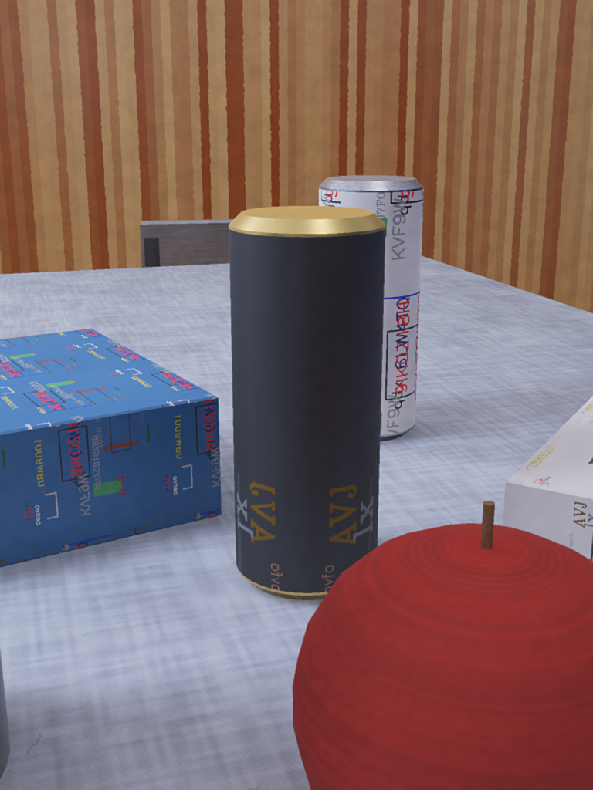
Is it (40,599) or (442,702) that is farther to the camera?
(40,599)

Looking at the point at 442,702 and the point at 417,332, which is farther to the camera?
the point at 417,332

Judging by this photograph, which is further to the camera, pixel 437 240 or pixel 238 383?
pixel 437 240

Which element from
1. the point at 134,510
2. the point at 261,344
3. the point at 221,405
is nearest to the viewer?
the point at 261,344

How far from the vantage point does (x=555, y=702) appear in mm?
177

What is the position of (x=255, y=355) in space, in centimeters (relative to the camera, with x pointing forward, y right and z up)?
(31.5, -1.4, 1.3)

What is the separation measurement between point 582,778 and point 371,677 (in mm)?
42

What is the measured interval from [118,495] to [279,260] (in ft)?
0.43

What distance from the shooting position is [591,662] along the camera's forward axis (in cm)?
18.2

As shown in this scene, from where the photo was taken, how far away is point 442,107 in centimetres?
348.5

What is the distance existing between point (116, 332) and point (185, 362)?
11.2cm

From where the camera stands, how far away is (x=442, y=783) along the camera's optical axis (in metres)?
0.18

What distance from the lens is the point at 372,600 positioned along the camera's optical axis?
0.647ft

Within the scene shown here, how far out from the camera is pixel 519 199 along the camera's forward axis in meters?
3.63

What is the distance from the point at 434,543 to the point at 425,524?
0.20 metres

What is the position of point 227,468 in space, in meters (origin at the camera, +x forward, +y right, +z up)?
(0.463, -0.034, -0.036)

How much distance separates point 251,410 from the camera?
32.3 centimetres

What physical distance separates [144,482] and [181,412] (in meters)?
0.03

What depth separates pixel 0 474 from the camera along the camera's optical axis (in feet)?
1.16

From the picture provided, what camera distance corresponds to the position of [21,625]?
12.69 inches

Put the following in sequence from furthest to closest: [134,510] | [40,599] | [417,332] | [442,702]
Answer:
[417,332], [134,510], [40,599], [442,702]

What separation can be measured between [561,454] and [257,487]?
112mm

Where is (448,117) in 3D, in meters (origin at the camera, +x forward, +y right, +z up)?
(3.500, 0.560, 1.020)
